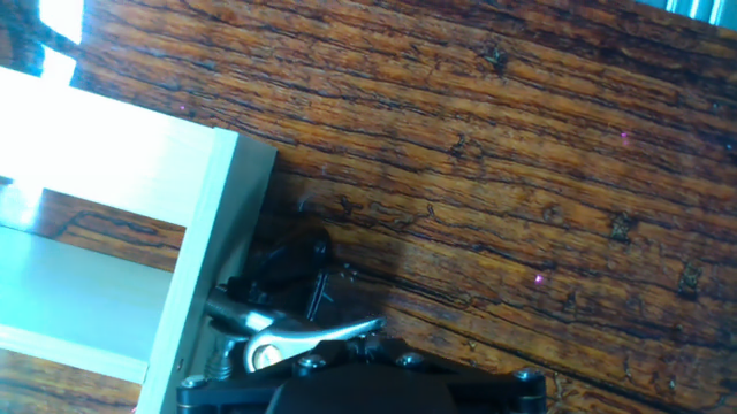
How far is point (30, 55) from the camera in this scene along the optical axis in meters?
0.407

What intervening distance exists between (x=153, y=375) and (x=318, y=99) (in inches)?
9.65

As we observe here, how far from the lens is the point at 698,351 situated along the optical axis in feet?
1.495

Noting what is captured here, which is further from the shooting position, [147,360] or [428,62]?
[428,62]

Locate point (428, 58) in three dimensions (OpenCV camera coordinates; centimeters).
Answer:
(4.7, -11.8, 42.7)

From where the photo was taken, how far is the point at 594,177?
1.447 ft

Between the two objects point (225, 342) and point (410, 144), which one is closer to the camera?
point (225, 342)

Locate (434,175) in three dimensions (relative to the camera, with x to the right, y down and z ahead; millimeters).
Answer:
(52, -22, 433)

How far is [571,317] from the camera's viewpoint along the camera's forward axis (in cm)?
44.6

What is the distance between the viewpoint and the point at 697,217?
17.68 inches

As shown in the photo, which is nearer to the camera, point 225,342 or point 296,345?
point 296,345

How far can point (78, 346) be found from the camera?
0.254 metres

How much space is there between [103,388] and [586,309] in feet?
1.335

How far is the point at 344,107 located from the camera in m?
0.425

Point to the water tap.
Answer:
[302, 337]

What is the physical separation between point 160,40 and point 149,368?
0.877 ft

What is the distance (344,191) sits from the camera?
42.8 cm

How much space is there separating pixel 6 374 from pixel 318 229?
0.283 meters

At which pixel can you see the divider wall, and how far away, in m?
(203,259), 0.257 m
